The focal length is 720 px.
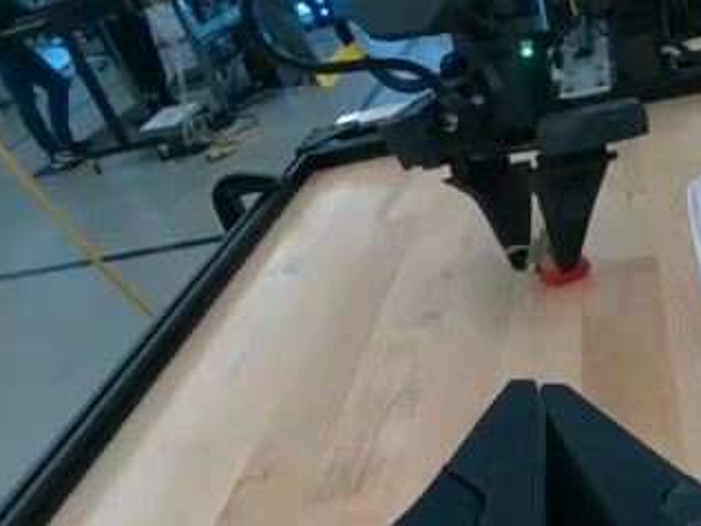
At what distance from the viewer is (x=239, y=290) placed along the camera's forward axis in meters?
0.61

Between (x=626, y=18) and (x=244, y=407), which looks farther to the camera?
(x=626, y=18)

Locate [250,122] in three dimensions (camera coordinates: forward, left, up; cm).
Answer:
(450.6, 57.1, 83.8)

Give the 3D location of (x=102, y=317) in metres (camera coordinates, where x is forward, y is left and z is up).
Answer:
(2.827, 0.892, -0.204)

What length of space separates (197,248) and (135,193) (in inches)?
43.69

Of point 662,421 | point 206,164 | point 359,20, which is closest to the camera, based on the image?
point 662,421

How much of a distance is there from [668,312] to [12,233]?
423.6cm

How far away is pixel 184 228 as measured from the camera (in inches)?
131.94

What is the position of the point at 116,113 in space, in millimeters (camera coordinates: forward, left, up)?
(4778, 1411, 915)

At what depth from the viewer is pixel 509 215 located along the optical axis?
1.545 feet

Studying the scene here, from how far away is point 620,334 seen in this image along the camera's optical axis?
0.39 metres

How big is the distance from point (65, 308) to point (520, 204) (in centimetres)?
281.9

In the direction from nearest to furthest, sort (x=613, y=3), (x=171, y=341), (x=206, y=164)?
(x=171, y=341) < (x=613, y=3) < (x=206, y=164)

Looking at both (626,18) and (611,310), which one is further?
(626,18)

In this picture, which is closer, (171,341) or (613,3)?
(171,341)

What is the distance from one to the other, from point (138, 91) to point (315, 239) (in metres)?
4.49

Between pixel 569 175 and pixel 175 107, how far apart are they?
180.89 inches

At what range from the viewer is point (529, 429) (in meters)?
0.09

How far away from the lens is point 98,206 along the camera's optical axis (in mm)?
4043

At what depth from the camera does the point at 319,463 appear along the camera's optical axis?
0.39 meters

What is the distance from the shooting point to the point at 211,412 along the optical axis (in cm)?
47.0

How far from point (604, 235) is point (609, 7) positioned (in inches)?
11.01

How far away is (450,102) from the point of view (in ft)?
1.29
